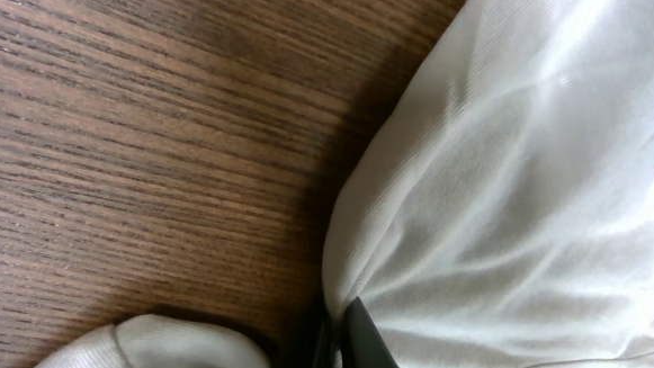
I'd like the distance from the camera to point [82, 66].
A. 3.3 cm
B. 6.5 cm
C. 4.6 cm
B

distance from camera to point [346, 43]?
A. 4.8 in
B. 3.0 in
B

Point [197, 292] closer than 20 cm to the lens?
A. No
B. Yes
B

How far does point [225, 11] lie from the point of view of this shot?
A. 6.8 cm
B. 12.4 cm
A

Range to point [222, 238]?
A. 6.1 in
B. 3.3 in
B

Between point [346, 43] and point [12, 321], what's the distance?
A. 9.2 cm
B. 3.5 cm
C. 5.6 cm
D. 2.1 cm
A

